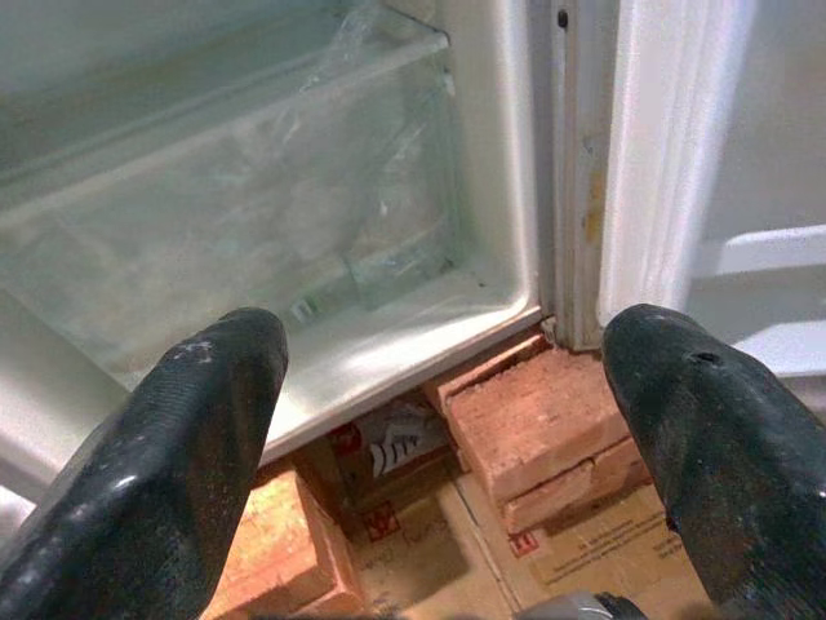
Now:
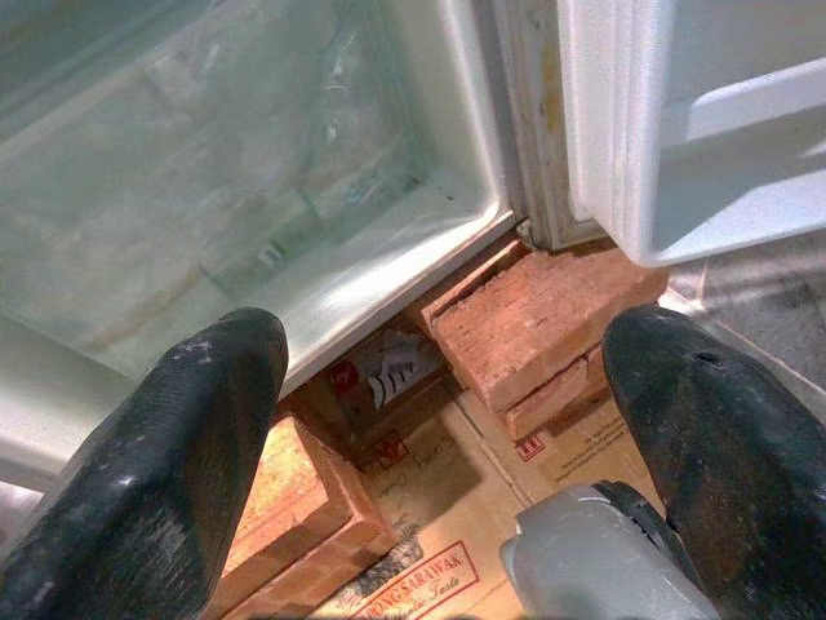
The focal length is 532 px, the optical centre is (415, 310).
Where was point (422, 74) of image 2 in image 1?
[475, 171]
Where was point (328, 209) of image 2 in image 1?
[365, 277]
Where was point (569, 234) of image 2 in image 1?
[592, 338]
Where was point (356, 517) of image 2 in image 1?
[339, 587]
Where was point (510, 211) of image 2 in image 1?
[538, 306]
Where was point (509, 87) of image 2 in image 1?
[555, 197]
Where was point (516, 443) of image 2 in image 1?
[511, 537]
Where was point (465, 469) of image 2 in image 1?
[454, 555]
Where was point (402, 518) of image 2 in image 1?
[382, 596]
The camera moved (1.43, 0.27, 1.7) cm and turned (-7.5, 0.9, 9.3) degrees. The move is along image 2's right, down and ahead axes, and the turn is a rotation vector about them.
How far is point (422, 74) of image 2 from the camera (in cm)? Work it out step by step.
Match in image 1: (475, 171)
Lens distortion: small
Without the rotation = (475, 171) rotated by (7.5, -0.9, -9.3) degrees = (439, 86)
Parallax in x = 439 − 422 = 17 px
Pixels from centre = 439 − 415 = 24 px
Depth = (focal length × move right − pixels from centre × move ahead) ÷ parallax = (532 × 1.43 − 24 × 1.7) ÷ 17 = (760.76 − 40.8) ÷ 17 = 719.96 ÷ 17 = 42.4 cm
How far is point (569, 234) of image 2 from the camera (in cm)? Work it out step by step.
Match in image 1: (592, 338)
Lens distortion: small
Without the rotation = (592, 338) rotated by (7.5, -0.9, -9.3) degrees = (580, 240)
Parallax in x = 580 − 569 = 11 px
Pixels from centre = 580 − 415 = 165 px
Depth = (focal length × move right − pixels from centre × move ahead) ÷ parallax = (532 × 1.43 − 165 × 1.7) ÷ 11 = (760.76 − 280.5) ÷ 11 = 480.26 ÷ 11 = 43.7 cm
